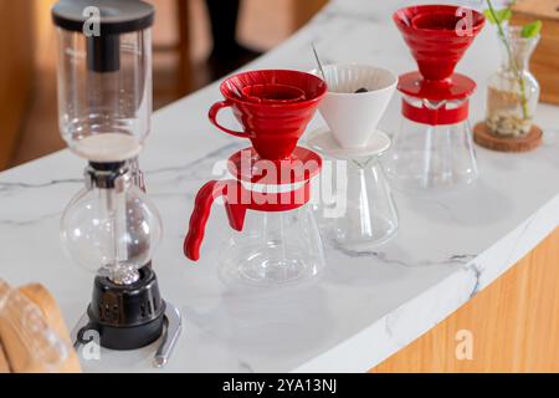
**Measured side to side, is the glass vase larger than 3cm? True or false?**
true

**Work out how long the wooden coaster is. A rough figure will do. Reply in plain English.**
I'd guess 9cm.

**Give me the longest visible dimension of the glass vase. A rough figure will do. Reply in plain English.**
I make the glass vase about 14cm.

